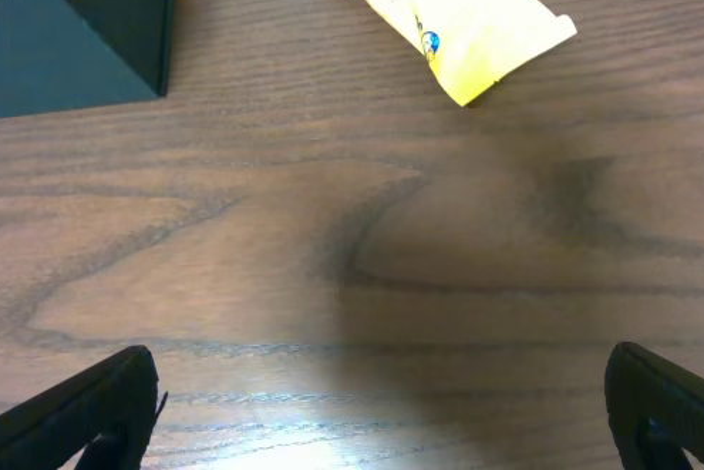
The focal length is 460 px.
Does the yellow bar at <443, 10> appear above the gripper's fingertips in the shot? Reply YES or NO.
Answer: YES
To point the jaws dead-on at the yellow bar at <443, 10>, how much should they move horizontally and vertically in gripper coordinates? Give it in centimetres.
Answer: right: 2.8, up: 6.8
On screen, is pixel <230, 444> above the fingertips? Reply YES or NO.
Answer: NO
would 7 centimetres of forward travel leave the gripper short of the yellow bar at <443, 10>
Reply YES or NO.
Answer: YES
